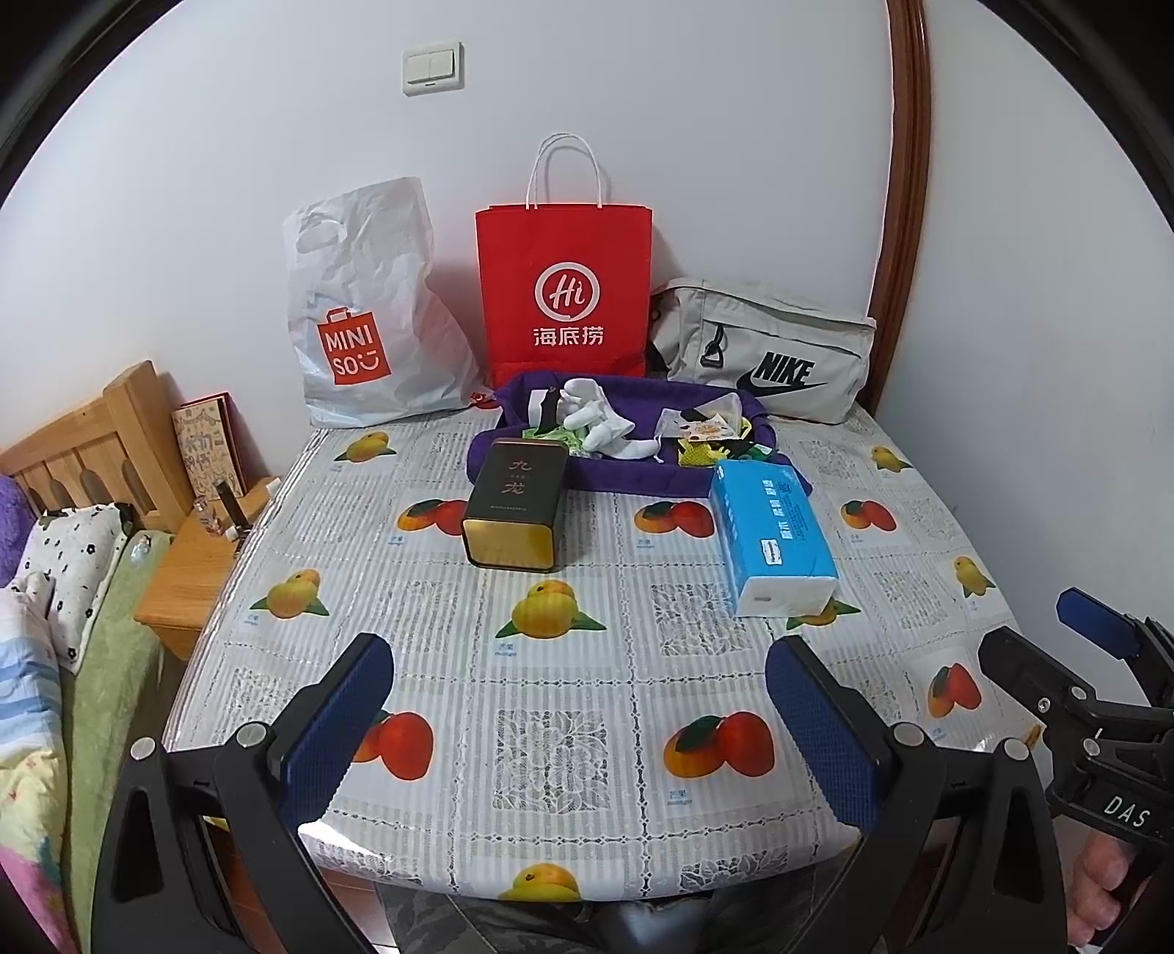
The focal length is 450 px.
> How far would I have to move to get from the purple tray at (632, 478) to the worktop at (588, 661) in a straight line (cm)? Digits only.
21.0
> What's the grasp width for the dark tin (cm)? Digits only.
7.8
> Is it the dark tin or the purple tray that's closer to the camera?
dark tin
